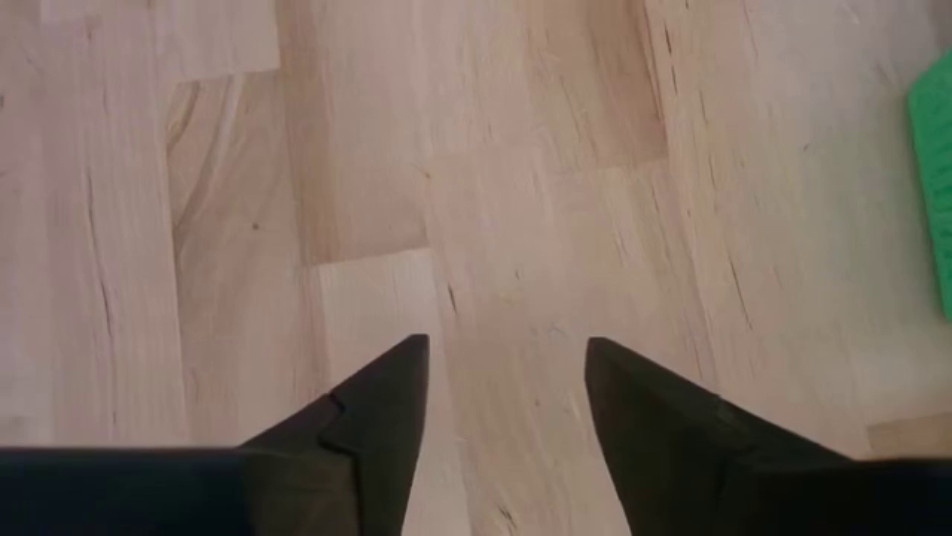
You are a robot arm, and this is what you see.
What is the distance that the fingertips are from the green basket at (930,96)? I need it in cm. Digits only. 17.7
